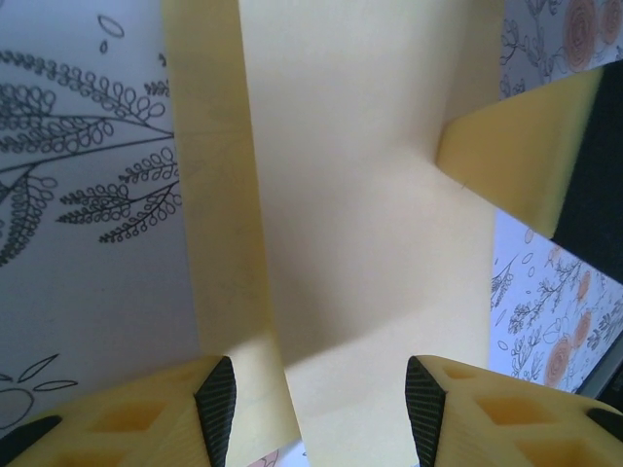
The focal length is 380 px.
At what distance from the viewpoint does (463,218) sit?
13.5 cm

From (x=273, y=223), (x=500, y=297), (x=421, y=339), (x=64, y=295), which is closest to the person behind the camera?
(x=64, y=295)

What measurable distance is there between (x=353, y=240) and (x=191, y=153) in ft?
0.162

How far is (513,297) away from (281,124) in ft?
0.530

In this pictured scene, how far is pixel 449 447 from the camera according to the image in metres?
0.067

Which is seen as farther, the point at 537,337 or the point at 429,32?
the point at 537,337

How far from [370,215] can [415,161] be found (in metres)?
0.022

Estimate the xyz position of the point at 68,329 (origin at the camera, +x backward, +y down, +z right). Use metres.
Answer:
(-0.074, 0.019, -0.049)

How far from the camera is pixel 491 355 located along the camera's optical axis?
19.0 centimetres

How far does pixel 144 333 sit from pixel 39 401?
0.072ft

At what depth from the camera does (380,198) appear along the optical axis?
0.357 feet

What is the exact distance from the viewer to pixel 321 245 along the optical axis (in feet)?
0.336

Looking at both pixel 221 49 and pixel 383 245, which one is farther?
pixel 383 245

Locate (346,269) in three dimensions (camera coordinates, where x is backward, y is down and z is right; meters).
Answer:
(-0.109, 0.010, 0.009)

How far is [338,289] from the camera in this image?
10.9 centimetres

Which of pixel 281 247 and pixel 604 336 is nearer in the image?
pixel 281 247

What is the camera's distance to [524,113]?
0.281ft

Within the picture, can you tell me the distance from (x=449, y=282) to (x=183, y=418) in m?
0.105

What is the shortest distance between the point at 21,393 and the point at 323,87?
0.090 metres

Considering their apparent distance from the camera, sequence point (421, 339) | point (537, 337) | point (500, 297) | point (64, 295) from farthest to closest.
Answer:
point (537, 337), point (500, 297), point (421, 339), point (64, 295)

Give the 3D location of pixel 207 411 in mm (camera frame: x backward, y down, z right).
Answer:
(-75, 35, -21)

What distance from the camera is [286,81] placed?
0.089 meters

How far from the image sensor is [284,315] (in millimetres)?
103
